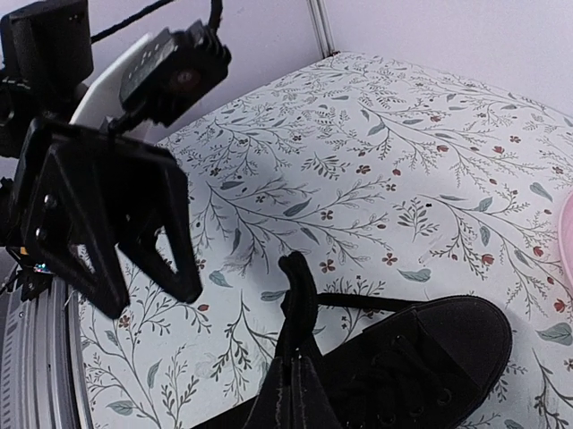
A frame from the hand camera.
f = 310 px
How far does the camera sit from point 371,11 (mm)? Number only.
544
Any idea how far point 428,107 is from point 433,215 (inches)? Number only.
8.8
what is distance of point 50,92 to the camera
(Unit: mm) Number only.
144
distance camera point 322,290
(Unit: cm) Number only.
24.8
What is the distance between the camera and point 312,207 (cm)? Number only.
32.1
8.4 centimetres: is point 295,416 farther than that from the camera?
no
